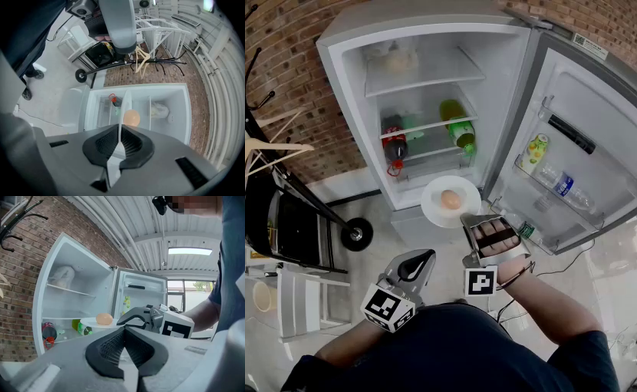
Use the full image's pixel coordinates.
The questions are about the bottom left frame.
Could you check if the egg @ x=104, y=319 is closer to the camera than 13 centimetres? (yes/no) No.
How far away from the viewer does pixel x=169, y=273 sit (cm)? Approximately 265.6 centimetres.
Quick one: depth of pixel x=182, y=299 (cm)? Approximately 257.9 centimetres.
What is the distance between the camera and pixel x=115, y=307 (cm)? Approximately 50.6 centimetres.
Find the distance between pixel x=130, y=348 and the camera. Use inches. Approximately 3.4 inches.
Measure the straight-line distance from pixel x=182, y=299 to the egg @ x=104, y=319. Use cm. Approximately 374.4 centimetres.
